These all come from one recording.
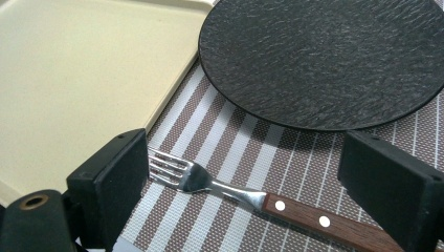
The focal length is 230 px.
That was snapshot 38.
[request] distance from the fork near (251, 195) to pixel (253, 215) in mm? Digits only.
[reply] 13
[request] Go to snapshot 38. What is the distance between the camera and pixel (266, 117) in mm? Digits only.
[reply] 167
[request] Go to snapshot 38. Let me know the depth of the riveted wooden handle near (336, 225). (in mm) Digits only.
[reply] 134
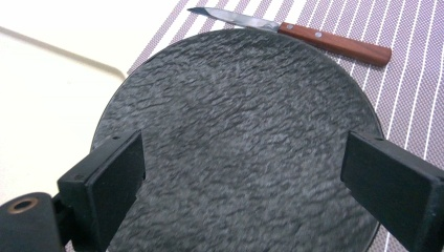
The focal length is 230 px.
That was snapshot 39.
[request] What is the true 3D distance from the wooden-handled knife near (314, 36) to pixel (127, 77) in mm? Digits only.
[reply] 170
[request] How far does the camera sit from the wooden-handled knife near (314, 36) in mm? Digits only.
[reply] 203
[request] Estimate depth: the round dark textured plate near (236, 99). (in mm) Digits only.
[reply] 186
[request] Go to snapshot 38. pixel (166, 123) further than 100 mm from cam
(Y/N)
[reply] Y
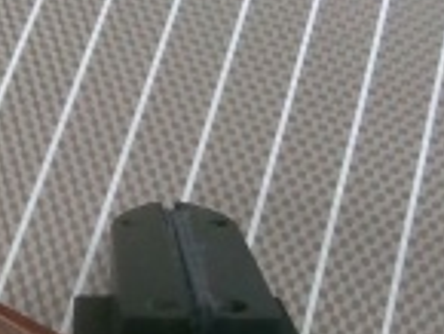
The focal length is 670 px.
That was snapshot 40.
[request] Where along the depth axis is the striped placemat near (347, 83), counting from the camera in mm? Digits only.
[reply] 130
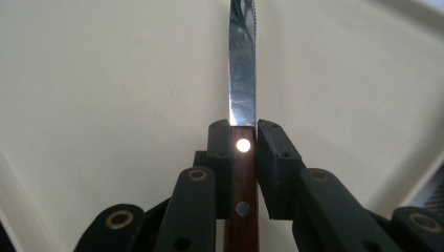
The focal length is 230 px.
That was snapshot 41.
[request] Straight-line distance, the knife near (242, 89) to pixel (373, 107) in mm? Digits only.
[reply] 88
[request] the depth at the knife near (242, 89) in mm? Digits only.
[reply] 98
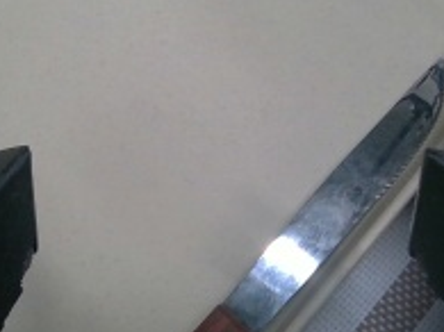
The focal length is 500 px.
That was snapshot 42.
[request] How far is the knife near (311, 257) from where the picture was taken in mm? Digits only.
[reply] 147
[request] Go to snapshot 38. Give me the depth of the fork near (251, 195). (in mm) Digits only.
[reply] 158
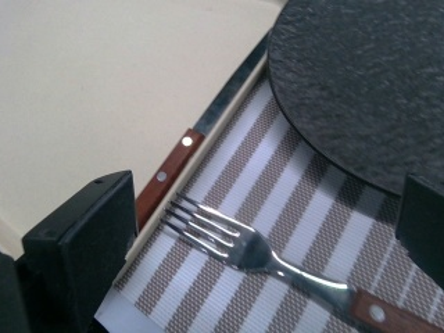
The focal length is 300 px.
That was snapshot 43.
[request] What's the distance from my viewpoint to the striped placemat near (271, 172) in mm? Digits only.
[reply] 183
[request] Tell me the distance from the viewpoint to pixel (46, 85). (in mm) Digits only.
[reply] 273
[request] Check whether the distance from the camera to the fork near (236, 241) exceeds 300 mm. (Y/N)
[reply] N
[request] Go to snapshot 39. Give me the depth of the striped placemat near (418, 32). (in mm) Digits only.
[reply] 203
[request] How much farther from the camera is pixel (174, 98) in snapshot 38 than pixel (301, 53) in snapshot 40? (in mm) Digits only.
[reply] 87
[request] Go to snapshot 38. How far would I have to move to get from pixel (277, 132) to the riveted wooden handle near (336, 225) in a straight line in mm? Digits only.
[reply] 77
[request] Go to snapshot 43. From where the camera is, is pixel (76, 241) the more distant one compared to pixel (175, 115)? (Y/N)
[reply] N
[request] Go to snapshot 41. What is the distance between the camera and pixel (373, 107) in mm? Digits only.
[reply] 133
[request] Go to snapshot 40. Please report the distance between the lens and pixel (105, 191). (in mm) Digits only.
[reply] 115
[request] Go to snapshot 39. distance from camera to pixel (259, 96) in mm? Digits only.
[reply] 184
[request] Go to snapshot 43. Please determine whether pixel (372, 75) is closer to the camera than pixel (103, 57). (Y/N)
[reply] Y
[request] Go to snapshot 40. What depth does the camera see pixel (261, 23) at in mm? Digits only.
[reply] 132
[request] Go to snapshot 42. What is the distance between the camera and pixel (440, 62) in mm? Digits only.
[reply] 171
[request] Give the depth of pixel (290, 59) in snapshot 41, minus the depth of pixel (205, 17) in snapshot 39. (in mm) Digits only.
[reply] -91
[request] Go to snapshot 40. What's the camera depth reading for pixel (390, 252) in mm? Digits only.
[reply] 120
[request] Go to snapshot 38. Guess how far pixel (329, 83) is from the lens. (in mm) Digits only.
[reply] 184
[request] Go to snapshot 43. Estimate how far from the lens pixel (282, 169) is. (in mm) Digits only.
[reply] 182
